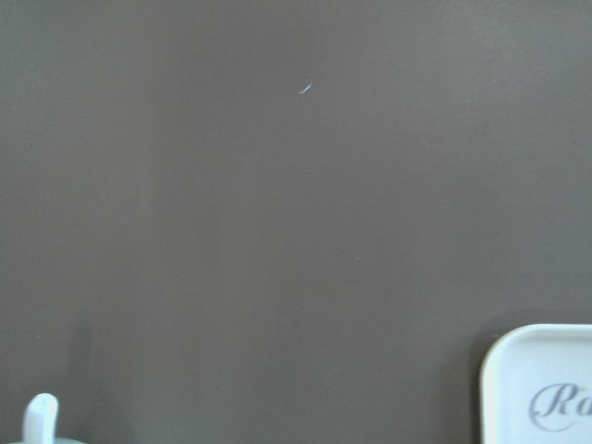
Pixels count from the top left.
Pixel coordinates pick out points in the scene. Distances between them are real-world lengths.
Measured point to point, pixel [231, 208] and pixel [536, 412] are 23.2 centimetres apart.
Of pixel [212, 349] and pixel [536, 412], the camera is closer to pixel [536, 412].
The z-distance from the camera to pixel [231, 208] is 30.8 centimetres.
A straight line from pixel [351, 53] to pixel [149, 200] would be 18.3 centimetres long.
